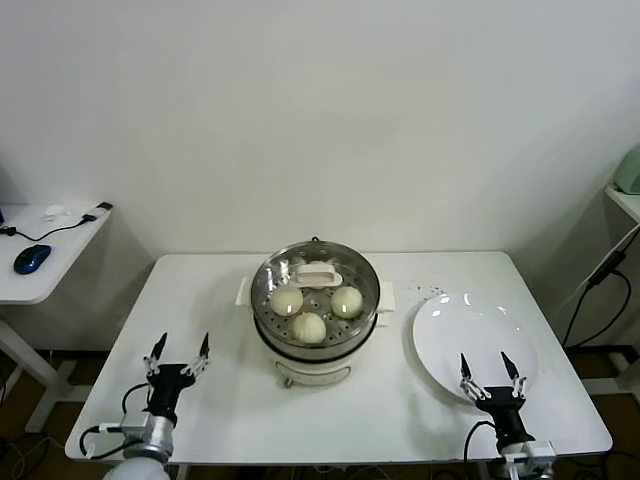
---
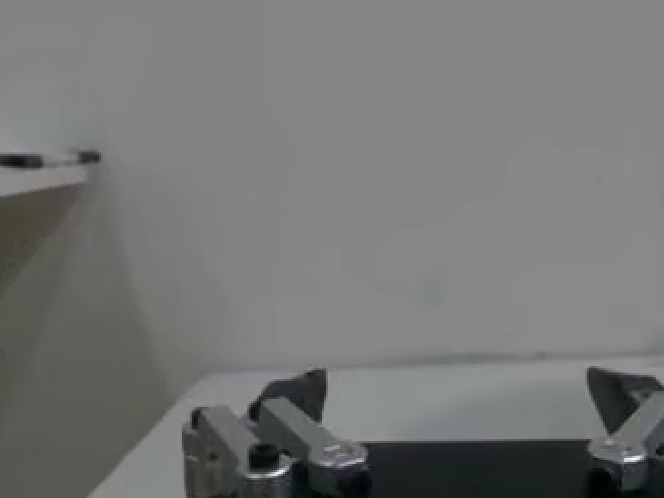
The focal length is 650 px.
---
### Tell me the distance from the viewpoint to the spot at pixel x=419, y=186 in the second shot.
Roughly 59.7 centimetres.

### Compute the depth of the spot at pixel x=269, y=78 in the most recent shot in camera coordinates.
Roughly 60.4 centimetres.

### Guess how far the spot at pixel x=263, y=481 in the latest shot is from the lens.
Roughly 15.6 centimetres.

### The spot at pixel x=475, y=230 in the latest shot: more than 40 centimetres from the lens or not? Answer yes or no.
Yes.

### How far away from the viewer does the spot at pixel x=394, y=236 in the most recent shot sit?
Roughly 61.1 centimetres.

